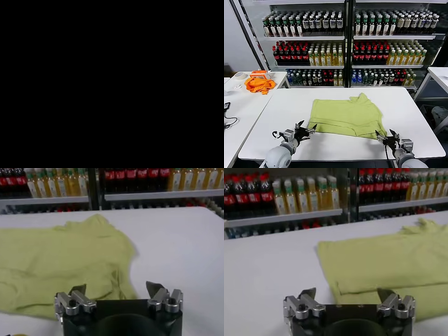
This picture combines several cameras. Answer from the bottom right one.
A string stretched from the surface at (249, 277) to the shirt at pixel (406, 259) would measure 0.362 metres.
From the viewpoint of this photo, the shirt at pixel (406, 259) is 0.357 metres away.
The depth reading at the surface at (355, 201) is 0.970 metres.
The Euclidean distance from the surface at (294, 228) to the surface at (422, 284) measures 1.054 metres.
